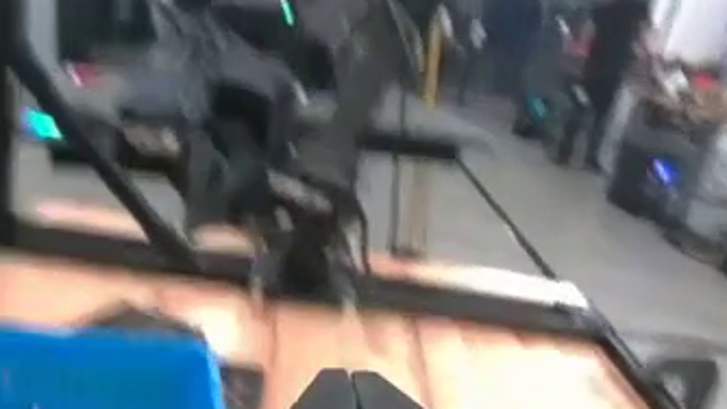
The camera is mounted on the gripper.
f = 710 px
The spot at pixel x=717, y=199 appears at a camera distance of 4.829 metres.
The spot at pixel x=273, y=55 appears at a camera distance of 0.603 metres.
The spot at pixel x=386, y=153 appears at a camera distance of 1.243 metres.
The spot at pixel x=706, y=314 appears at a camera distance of 3.531 metres.
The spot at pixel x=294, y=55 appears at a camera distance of 0.642 metres.
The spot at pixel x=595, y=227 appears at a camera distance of 4.620 metres.
